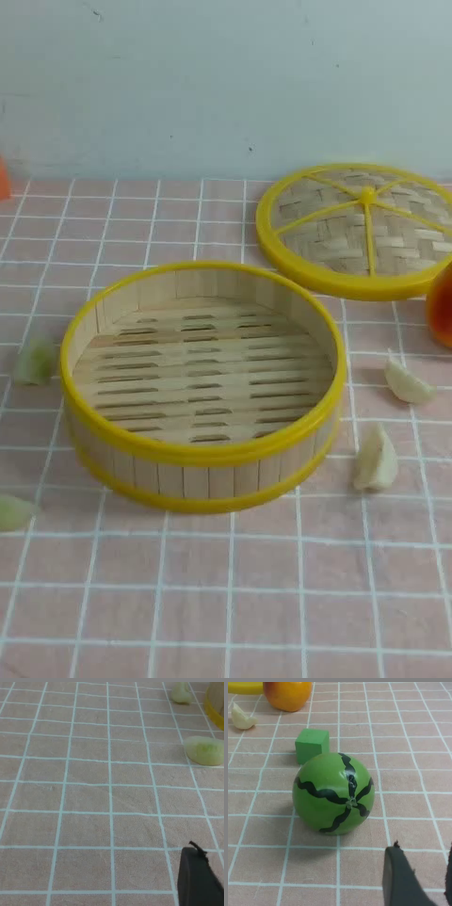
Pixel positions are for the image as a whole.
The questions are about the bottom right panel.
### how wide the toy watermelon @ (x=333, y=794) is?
Approx. 7.4 centimeters

